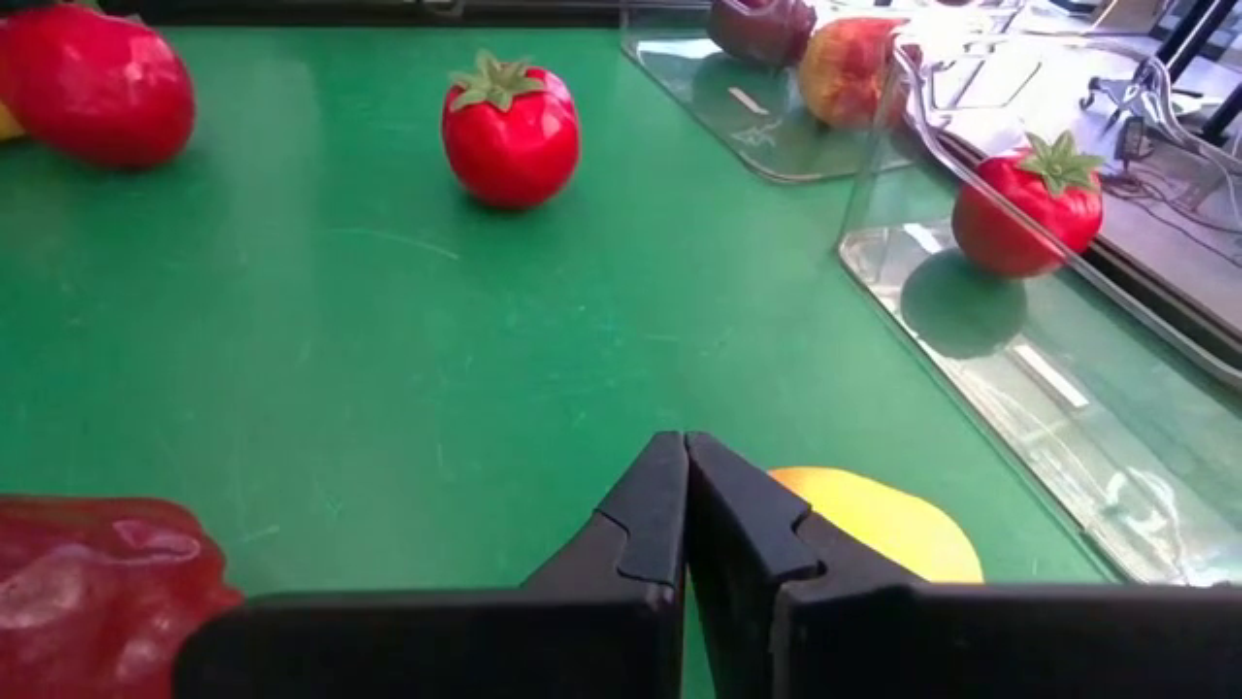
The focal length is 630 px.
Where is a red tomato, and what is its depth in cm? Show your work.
Pixel: (511, 115)
Endpoints: (442, 117), (579, 153)
Span in the image = sqrt((579 - 442)^2 + (153 - 117)^2) = 142 px
Real span: about 6.4 cm
Depth = focal length * real span / span in the image = 630 * 6.4 / 142 = 28.4 cm
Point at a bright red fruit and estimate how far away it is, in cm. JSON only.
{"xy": [98, 88], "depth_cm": 26.4}
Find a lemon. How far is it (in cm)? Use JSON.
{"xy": [882, 515], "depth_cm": 16.5}
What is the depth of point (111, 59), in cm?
26.5
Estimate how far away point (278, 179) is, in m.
0.320
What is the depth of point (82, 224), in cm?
27.4
